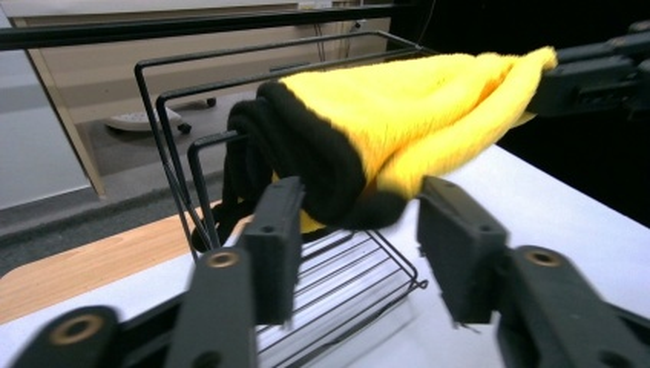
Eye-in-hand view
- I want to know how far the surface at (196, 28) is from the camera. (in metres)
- 0.915 metres
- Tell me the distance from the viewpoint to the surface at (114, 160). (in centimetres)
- 154.0 centimetres
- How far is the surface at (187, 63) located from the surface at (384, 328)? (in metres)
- 1.274 metres
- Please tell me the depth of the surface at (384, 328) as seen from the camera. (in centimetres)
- 35.6 centimetres
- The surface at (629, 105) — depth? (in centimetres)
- 16.1 centimetres
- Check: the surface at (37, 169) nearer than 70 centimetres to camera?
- no
